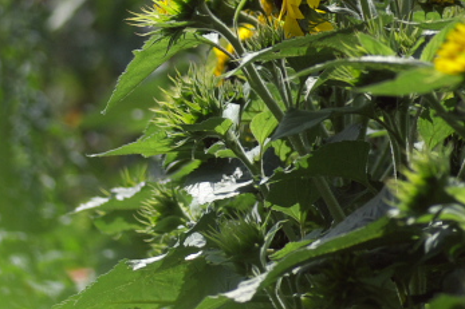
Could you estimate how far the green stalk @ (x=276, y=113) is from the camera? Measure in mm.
1129 millimetres
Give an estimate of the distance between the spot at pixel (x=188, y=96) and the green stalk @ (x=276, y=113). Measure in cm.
7.4 centimetres
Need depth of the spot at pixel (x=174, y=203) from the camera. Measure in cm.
125.4 centimetres
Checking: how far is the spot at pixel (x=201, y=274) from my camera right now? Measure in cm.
115.6 centimetres
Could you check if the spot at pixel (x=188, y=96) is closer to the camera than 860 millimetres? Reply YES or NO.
NO
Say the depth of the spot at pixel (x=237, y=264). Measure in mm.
1098 millimetres
